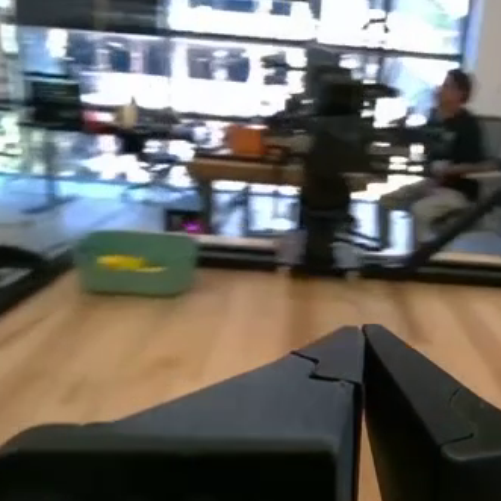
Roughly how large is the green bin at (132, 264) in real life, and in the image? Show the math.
True size ≈ 14.9 cm
Edge pixels: (76, 259), (195, 266)
Apparent size = √((195 − 76)² + (266 − 259)²) = 119 px
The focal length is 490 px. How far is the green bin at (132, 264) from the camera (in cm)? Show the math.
Distance = focal length × true size / apparent size = 490 × 14.9 / 119 = 61.4 cm
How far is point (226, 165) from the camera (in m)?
2.035
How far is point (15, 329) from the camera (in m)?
0.522
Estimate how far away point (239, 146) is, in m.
2.239
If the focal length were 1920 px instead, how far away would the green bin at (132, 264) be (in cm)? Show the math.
Distance = focal length × true size / apparent size = 1920 × 14.9 / 119 = 240.4 cm
